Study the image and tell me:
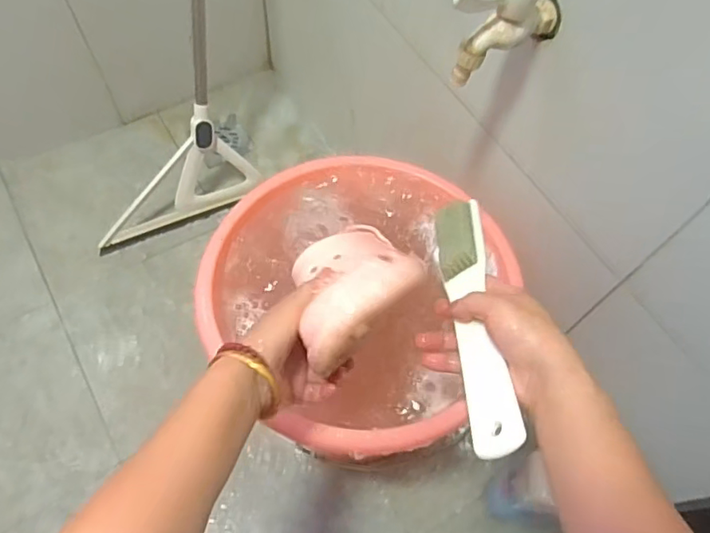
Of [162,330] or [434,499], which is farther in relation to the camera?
[162,330]

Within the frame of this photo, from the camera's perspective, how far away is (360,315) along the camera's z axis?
16.08 inches

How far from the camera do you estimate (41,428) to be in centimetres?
82.0

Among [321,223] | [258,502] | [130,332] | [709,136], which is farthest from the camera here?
[130,332]

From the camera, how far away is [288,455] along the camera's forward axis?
835 mm

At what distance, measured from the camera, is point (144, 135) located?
1.141m

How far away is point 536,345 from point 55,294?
83.4 centimetres

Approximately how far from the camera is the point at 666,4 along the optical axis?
0.396 metres

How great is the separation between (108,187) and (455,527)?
0.859 metres

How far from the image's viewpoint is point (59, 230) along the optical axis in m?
1.015

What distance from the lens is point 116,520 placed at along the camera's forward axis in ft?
0.974

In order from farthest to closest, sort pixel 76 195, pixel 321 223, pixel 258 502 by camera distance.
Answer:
pixel 76 195 > pixel 258 502 > pixel 321 223

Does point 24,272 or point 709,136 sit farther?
point 24,272

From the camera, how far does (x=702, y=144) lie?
0.417m

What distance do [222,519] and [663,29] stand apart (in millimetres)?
760

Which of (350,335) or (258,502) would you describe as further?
(258,502)

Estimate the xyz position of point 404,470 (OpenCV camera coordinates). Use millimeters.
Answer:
(73, 301, 839)

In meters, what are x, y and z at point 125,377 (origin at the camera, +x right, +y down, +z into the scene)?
(-0.352, 0.171, 0.871)

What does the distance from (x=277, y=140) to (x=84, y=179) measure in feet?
1.257

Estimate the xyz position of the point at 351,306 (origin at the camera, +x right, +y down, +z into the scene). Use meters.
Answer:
(-0.003, 0.029, 0.412)

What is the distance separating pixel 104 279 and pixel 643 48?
861 mm

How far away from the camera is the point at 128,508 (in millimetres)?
304

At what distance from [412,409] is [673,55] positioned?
1.278 feet
